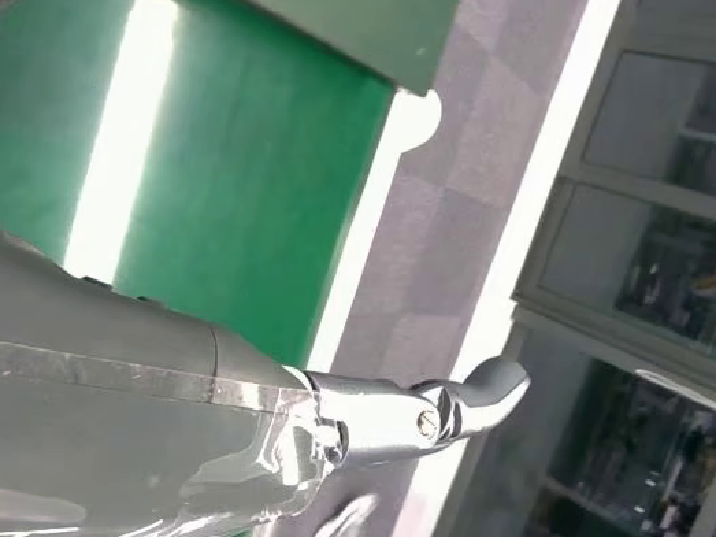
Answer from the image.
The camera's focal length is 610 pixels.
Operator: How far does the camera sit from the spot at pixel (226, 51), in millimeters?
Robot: 572 mm
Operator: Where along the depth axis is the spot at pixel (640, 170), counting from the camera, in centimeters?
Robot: 312.9 cm
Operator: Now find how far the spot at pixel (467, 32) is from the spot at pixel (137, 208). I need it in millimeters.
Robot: 1975 mm
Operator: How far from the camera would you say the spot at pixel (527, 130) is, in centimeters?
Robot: 293.2 cm
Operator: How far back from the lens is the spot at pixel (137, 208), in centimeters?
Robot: 56.2 cm
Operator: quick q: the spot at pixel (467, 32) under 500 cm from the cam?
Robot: Yep
